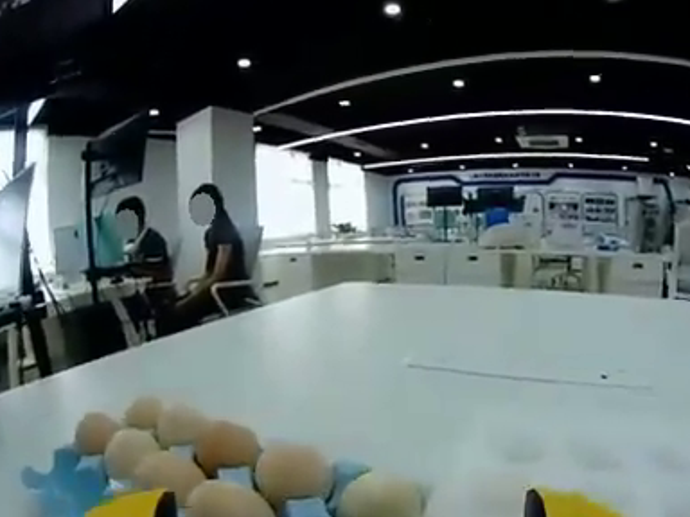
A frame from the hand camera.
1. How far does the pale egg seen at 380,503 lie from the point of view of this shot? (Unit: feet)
0.5
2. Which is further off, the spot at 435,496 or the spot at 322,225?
spot at 322,225
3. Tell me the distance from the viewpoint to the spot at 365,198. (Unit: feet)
21.2
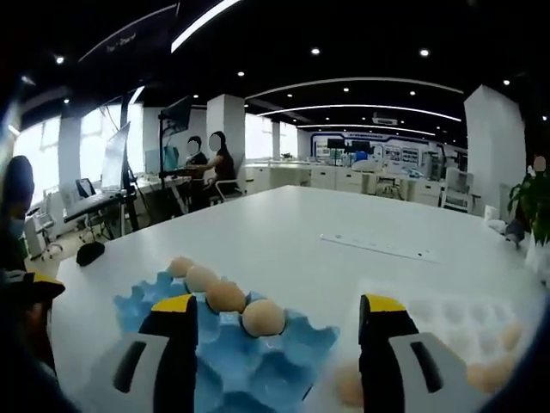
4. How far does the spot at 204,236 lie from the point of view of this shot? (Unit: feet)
1.4
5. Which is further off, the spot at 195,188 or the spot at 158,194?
spot at 195,188
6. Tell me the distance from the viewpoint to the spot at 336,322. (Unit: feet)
0.6
